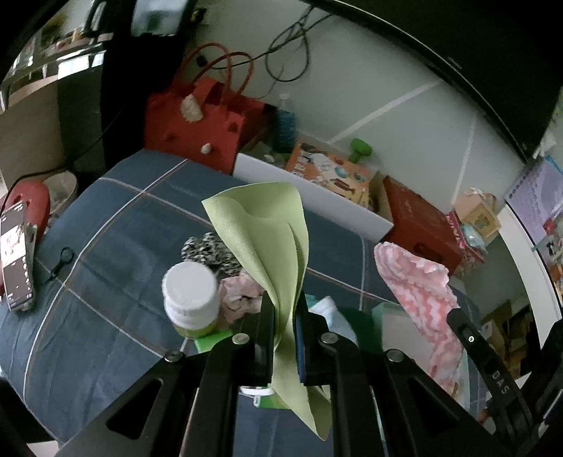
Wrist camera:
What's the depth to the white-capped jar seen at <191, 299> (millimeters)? 169 mm.
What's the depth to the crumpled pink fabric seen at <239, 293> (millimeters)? 263 mm.
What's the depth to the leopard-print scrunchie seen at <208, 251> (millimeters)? 276 mm.
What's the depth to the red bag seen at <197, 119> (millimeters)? 417 mm.
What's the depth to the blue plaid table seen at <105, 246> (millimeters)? 243 mm.
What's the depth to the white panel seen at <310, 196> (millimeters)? 474 mm.
